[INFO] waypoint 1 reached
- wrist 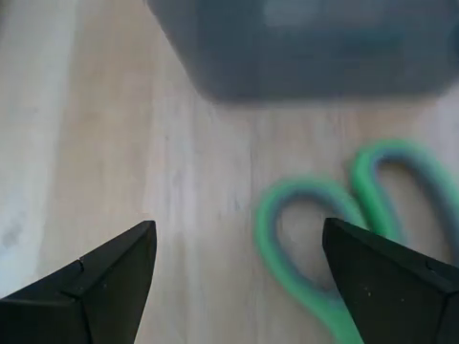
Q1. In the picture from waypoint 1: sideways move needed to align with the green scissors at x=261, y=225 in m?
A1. right by 0.011 metres

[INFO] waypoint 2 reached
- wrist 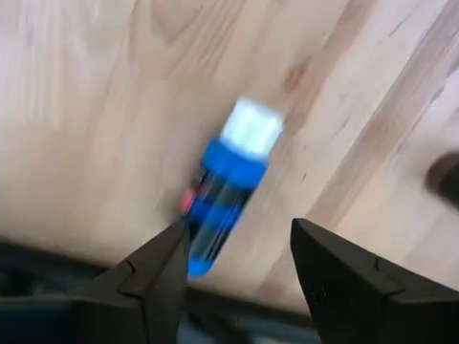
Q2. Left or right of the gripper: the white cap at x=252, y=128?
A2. right

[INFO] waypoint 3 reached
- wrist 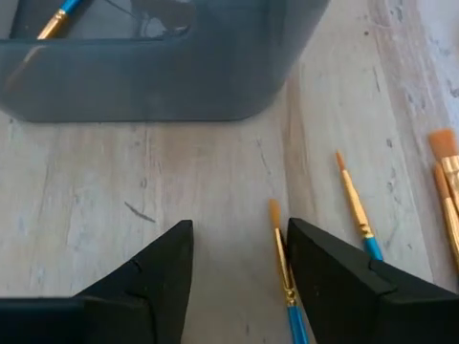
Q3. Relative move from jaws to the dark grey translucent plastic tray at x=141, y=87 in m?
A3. left by 0.031 metres, then up by 0.048 metres, then forward by 0.002 metres

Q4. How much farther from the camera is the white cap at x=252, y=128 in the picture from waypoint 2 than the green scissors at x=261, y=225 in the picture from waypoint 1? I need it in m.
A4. 0.045 metres

